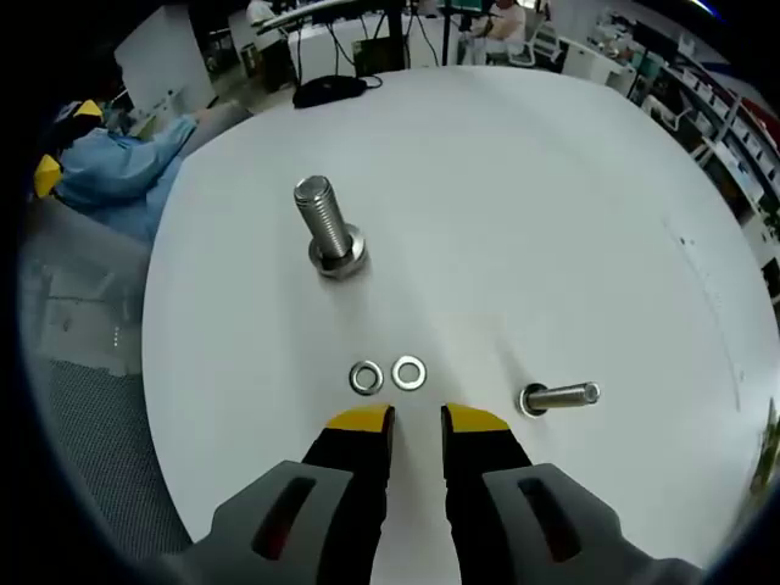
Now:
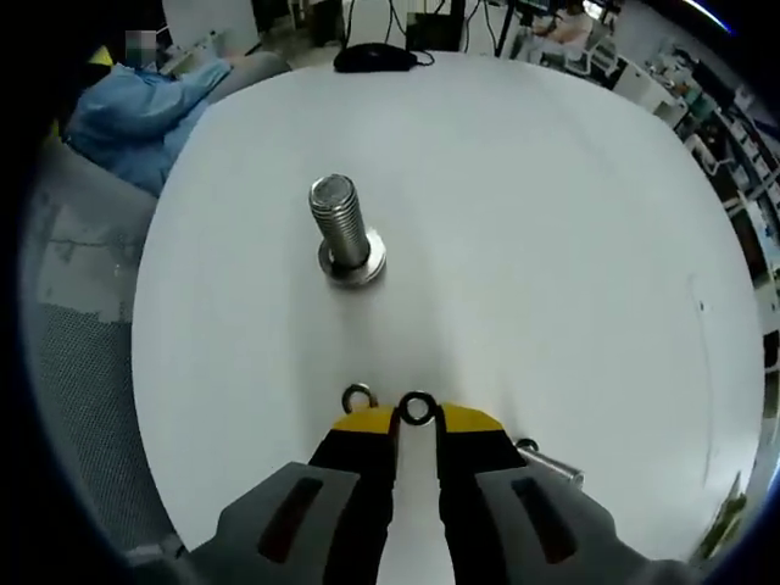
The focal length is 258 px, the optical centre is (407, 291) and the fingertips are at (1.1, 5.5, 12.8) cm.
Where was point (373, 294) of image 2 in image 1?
[361, 280]
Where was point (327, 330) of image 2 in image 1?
[323, 320]
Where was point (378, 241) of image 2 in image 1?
[357, 232]
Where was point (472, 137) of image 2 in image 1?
[427, 138]
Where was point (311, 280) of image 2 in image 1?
[303, 277]
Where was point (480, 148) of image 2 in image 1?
[436, 146]
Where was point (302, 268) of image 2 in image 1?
[295, 272]
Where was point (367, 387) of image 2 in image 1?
[372, 363]
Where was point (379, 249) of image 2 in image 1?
[360, 237]
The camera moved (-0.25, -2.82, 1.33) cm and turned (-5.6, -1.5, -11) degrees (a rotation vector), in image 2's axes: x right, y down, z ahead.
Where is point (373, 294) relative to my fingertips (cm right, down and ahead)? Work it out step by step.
In image 1: (361, 280)
Lens distortion: small
Corrected for the turn = (361, 280) rotated by (5.6, 1.5, 11) degrees = (373, 247)
Parallax in y = 247 − 294 = -47 px
Pixels from centre = 247 − 291 = -44 px
Depth = (focal length × move down − pixels from centre × move ahead) / parallax = (258 × (-2.82) − (-44) × 1.33) / (-47) = (-727.56 − (-58.52)) / (-47) = -669.04 / (-47) = 14.2 cm
Right of the camera = (x − centre x) × depth / focal length = (373 − 407) × 14.2 / 258 = -1.9 cm
Down from the camera = (y − centre y) × depth / focal length = (294 − 291) × 14.2 / 258 = 0.2 cm
Offset = (right, down, depth) − fingertips = (-1.9, 0.2, 14.2) − (1.1, 5.5, 12.8) = (-3.0, -5.3, 1.4) cm
Between the fingers? no
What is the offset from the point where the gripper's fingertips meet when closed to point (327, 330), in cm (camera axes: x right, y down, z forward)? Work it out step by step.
In image 1: (323, 320)
Lens distortion: small
Corrected for the turn = (323, 320) rotated by (5.6, 1.5, 11) degrees = (329, 279)
Parallax in y = 279 − 330 = -51 px
Pixels from centre = 279 − 291 = -12 px
Depth = (focal length × move down − pixels from centre × move ahead) / parallax = (258 × (-2.82) − (-12) × 1.33) / (-51) = (-727.56 − (-15.96)) / (-51) = -711.6 / (-51) = 14.0 cm
Right of the camera ≈ -4.6 cm
Down from the camera ≈ 2.2 cm
Offset = (right, down, depth) − fingertips = (-4.6, 2.2, 14.0) − (1.1, 5.5, 12.8) = (-5.7, -3.3, 1.2) cm
Between the fingers? no
